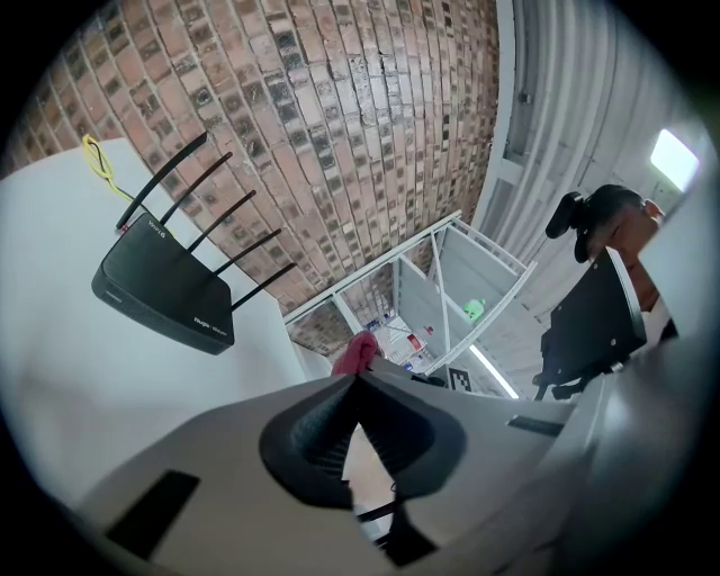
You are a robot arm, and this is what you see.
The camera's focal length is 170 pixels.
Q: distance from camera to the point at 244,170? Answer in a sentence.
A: It's about 37.9 cm away.
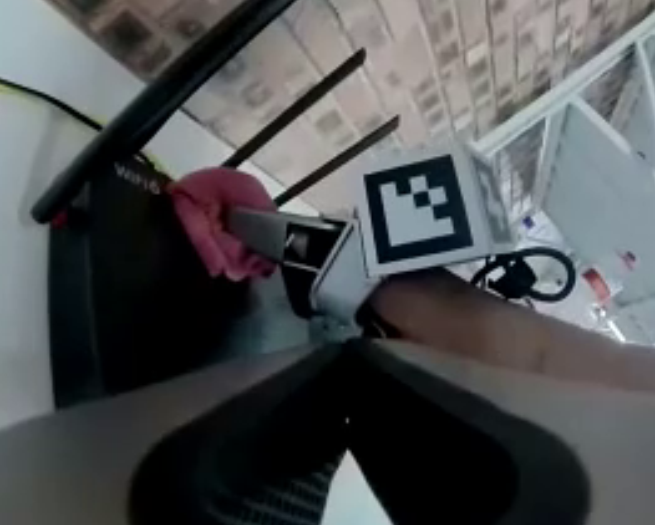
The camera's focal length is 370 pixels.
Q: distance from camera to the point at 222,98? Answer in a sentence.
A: It's about 48.9 cm away.
